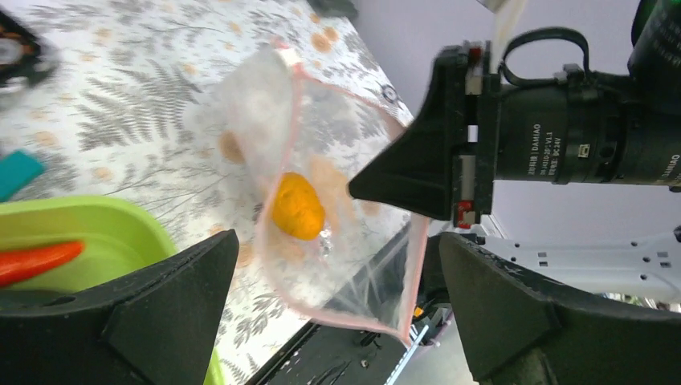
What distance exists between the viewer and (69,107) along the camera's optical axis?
36.0 centimetres

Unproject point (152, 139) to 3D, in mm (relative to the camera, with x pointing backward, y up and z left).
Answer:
(-397, 66, 219)

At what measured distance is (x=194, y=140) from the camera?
0.424 m

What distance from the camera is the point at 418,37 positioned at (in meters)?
0.656

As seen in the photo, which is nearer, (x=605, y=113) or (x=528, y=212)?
(x=605, y=113)

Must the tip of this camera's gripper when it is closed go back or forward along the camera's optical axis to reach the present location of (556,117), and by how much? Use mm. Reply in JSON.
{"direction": "forward", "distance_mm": 25}

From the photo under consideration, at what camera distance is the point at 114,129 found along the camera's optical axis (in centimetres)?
37.8

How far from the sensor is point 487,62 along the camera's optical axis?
16.8 cm

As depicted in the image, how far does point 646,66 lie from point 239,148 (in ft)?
1.331

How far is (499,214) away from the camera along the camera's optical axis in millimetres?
720

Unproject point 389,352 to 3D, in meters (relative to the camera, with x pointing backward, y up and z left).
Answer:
(-0.474, -0.216, -0.065)

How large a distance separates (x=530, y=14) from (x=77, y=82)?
0.625 m

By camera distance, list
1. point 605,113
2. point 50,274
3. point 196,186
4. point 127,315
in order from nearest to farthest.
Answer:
point 127,315 < point 605,113 < point 50,274 < point 196,186

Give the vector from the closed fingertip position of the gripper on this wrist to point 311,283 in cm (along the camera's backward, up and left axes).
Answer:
(-29.7, -9.4, 3.7)

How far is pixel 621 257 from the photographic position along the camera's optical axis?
1.146ft

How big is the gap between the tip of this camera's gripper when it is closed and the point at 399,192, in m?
0.103

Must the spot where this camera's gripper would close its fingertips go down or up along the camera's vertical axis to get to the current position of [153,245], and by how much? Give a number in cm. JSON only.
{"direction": "down", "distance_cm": 2.4}

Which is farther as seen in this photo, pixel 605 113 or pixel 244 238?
pixel 244 238

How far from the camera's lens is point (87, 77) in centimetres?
38.0

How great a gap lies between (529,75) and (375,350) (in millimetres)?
502

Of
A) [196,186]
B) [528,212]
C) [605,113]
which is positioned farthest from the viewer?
[528,212]

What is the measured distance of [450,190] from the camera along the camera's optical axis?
0.212 metres

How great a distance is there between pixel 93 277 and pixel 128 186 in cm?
9.8

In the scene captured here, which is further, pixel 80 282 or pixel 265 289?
pixel 265 289

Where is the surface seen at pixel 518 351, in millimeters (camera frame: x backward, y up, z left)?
(-84, -38, -43)

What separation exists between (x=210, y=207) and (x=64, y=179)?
0.141 metres

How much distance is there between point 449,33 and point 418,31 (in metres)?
0.060
